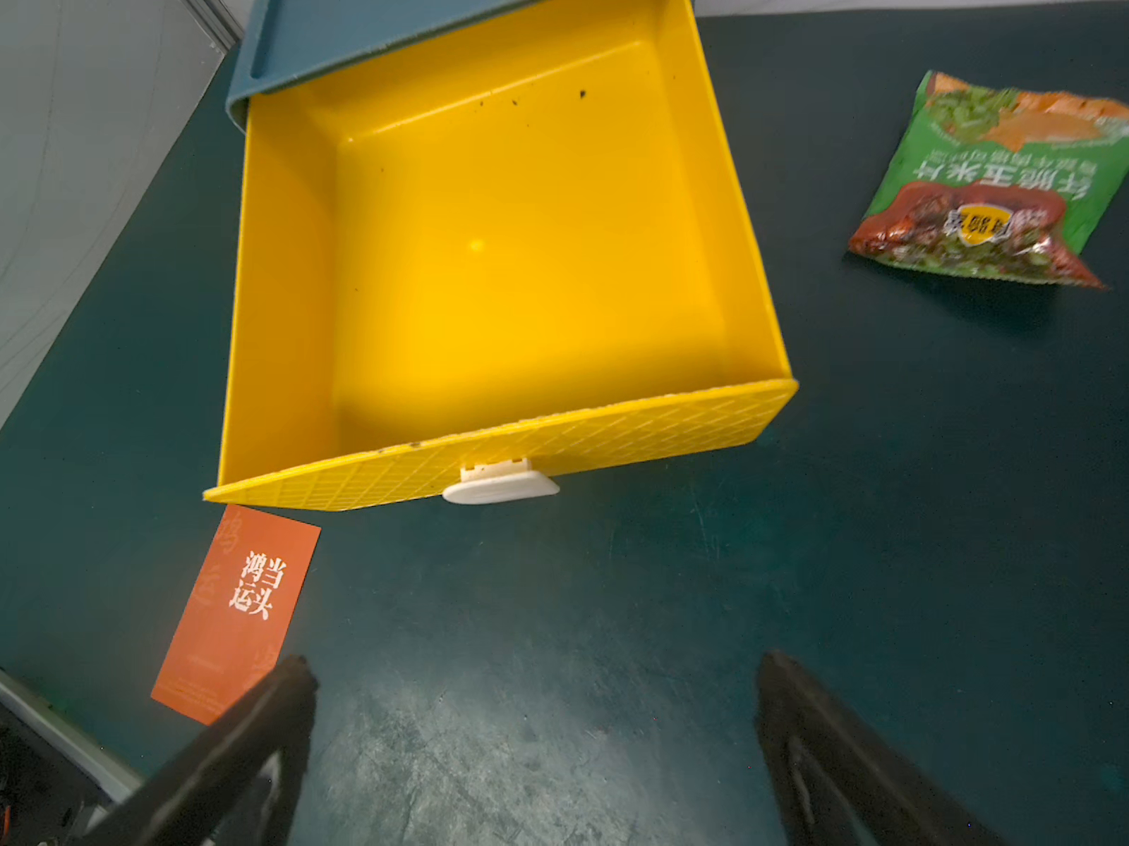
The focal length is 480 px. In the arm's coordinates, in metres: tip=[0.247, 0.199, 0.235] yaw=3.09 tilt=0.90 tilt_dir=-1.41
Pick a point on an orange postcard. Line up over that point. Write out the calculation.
Orange postcard: pixel (243, 597)
Where the gripper would land: (617, 655)
Offset right in the image ≈ -0.291 m
Offset up in the image ≈ 0.035 m
Image right, in the arm's axes = (cos(yaw), sin(yaw)) = (cos(3.09), sin(3.09)) = (-0.999, 0.052)
Image up, in the arm's axes = (-sin(yaw), cos(yaw)) = (-0.052, -0.999)
Move = offset right × image right + offset up × image up = -0.291 × (-0.999, 0.052) + 0.035 × (-0.052, -0.999) = (0.289, -0.050) m
Goal = tip + move = (0.247, 0.199) + (0.289, -0.050) = (0.536, 0.149) m
Length of the move = √(0.289² + (-0.050)²) = 0.293 m
Lined up before moving (within 0.02 m)? 0.293 ≥ 0.02, so no
